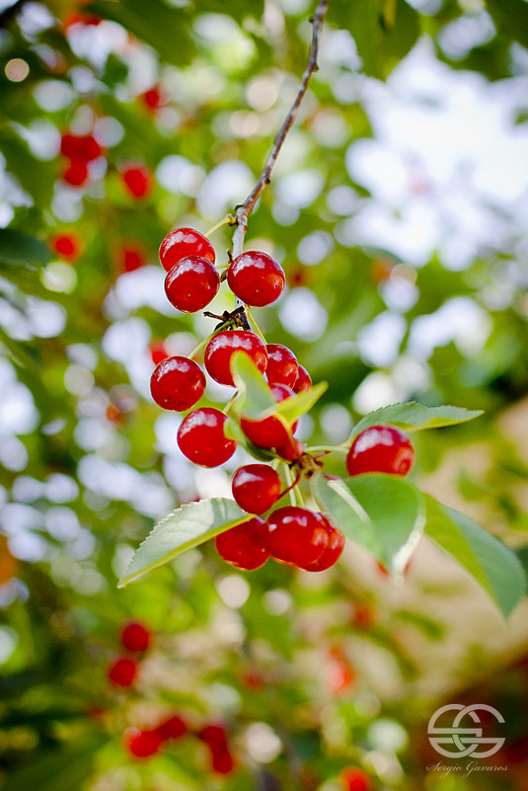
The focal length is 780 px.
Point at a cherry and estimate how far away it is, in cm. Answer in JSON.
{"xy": [380, 451], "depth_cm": 20.9}
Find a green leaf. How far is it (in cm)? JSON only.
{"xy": [414, 417], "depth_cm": 21.4}
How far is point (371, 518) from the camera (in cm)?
18.3
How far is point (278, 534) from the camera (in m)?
0.217
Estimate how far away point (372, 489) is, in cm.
19.3
